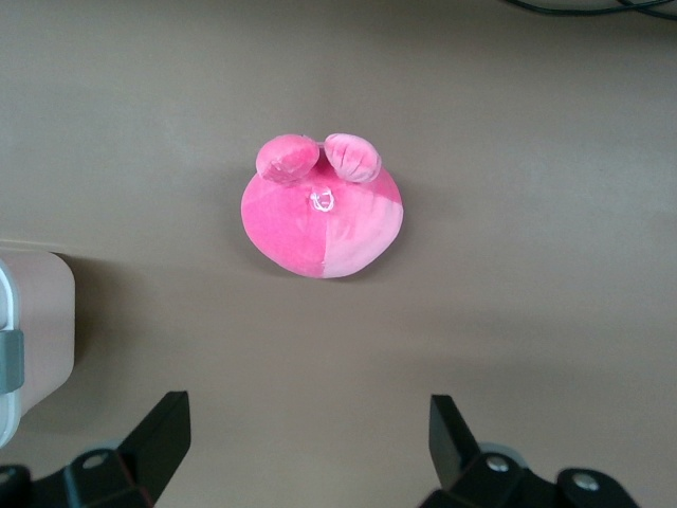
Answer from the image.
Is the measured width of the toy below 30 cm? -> Yes
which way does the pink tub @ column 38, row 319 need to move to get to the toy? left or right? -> Right
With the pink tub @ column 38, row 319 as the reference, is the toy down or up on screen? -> Up
